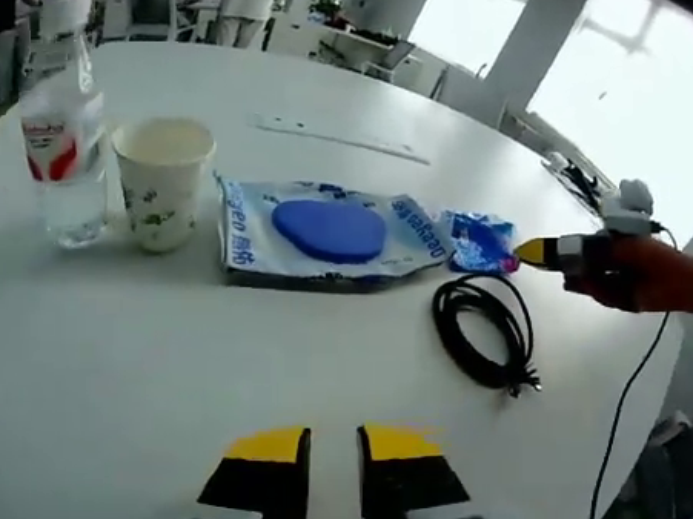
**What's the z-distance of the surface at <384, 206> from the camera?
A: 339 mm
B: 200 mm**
A

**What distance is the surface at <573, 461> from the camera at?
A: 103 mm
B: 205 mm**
B

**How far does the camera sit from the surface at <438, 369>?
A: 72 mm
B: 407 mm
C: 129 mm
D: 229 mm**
D

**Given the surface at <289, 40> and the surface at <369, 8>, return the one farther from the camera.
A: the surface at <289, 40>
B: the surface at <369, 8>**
B

